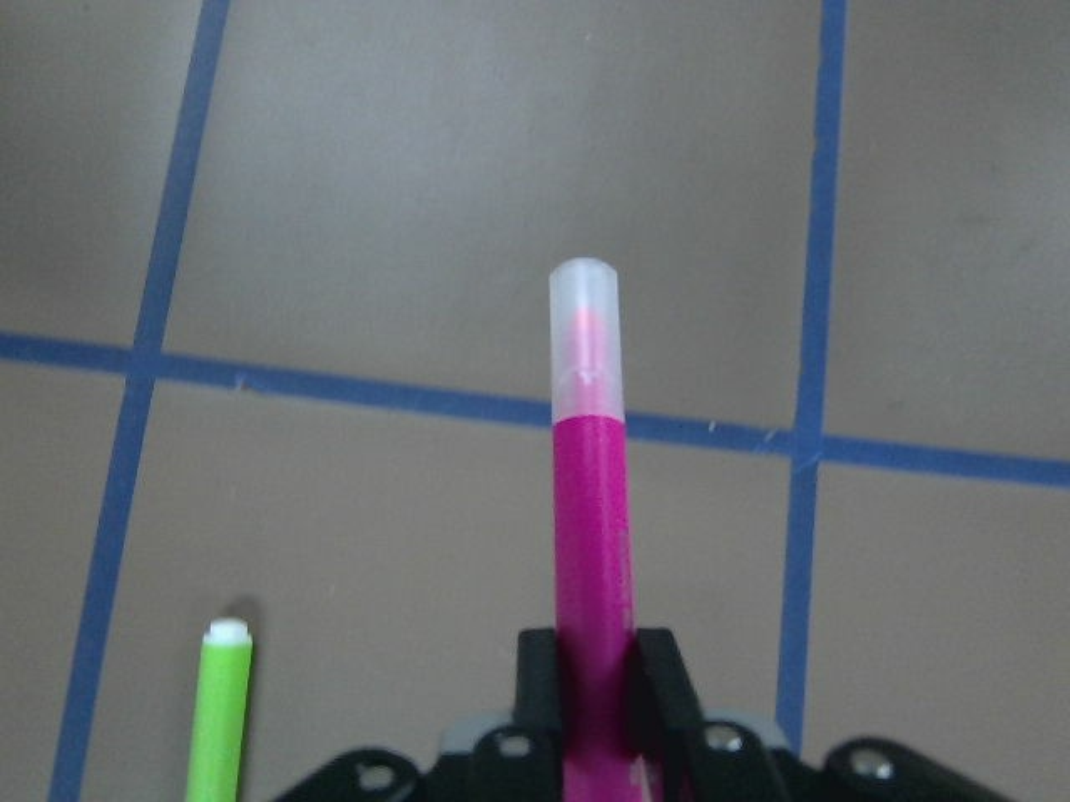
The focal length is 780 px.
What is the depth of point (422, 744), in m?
0.260
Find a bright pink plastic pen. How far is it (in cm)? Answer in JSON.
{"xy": [592, 547], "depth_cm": 15.3}
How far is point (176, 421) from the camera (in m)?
0.274
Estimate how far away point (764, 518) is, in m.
0.275
